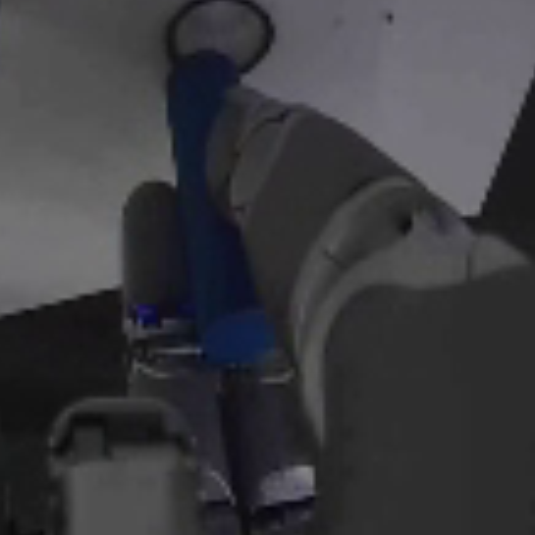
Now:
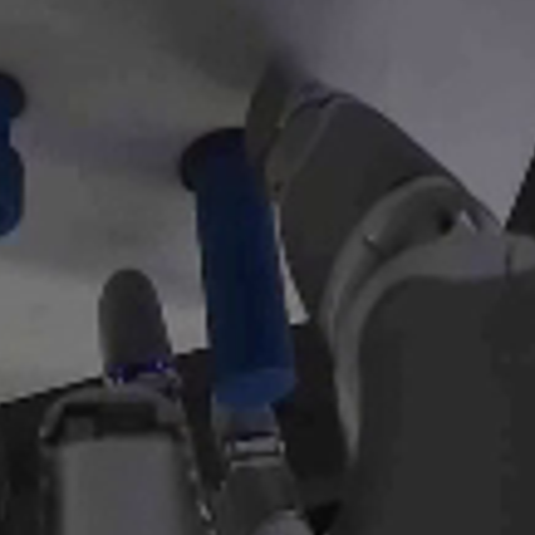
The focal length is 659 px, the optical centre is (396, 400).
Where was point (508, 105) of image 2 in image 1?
[512, 9]
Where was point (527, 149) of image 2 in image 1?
[527, 70]
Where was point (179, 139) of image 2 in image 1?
[165, 3]
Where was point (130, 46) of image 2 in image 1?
out of view
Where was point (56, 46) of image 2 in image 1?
out of view
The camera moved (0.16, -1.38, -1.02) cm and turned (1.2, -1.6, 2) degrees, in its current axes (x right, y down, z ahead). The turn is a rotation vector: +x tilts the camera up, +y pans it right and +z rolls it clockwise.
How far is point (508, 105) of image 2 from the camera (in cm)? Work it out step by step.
Same point in image 1: (512, 9)
Lens distortion: too large to triangulate
Depth ≈ 15.8 cm
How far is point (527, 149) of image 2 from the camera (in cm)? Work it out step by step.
Same point in image 1: (527, 70)
Lens distortion: too large to triangulate
Depth ≈ 17.9 cm
